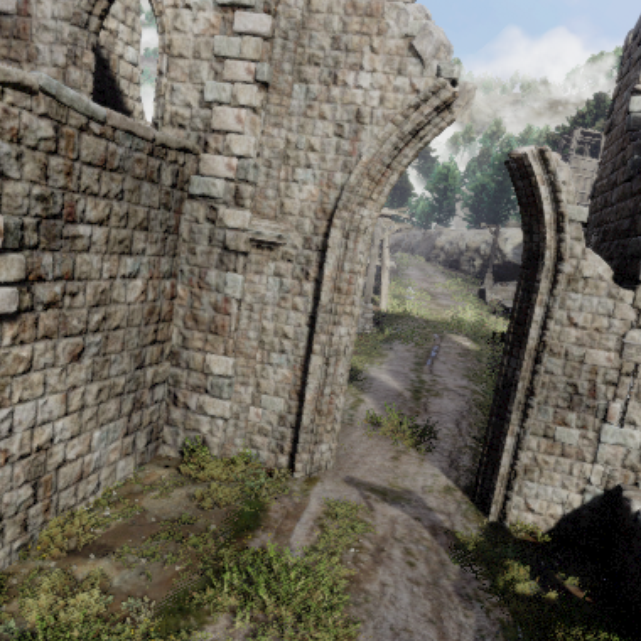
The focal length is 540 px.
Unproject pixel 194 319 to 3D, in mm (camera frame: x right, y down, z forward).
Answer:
(-2461, 6, 10830)

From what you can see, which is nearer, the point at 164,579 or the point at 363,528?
the point at 164,579

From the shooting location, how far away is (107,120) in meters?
8.20

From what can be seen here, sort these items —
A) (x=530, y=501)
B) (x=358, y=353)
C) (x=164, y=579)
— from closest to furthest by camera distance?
(x=164, y=579)
(x=530, y=501)
(x=358, y=353)

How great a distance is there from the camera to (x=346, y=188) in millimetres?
9985

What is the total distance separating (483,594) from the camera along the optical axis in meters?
7.94

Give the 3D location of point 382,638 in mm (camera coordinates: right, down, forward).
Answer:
(823, 4223, 6906)

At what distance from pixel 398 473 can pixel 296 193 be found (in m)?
6.13

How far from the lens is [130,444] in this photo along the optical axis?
1021 centimetres

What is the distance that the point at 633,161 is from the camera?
1091cm

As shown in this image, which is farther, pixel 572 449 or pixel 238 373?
pixel 238 373

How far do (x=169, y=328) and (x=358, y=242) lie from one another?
408 cm

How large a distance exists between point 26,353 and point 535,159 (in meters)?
8.47

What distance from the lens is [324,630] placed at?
682cm

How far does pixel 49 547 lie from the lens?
8.14m

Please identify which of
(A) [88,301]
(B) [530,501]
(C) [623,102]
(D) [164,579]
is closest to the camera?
(D) [164,579]

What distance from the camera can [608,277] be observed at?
30.5 feet

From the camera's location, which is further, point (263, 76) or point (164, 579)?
point (263, 76)

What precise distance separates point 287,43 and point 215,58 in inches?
53.4

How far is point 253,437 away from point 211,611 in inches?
172

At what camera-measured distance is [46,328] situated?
7735 mm

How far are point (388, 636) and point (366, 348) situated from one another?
13.1 metres

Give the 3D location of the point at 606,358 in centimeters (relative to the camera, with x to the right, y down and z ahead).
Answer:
(509, 68, 932)
